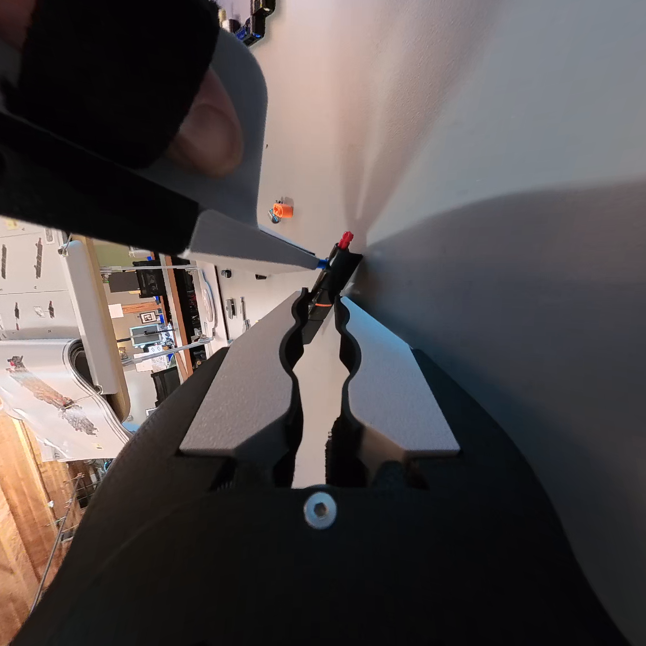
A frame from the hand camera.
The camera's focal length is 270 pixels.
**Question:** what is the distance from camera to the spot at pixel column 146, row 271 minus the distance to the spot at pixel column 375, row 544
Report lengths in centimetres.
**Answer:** 304.7 cm.

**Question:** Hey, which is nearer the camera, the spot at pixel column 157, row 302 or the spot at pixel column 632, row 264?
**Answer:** The spot at pixel column 632, row 264.

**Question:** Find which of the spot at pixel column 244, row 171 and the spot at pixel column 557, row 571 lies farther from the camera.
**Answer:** The spot at pixel column 244, row 171.

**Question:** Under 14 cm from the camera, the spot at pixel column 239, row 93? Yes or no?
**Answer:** Yes.

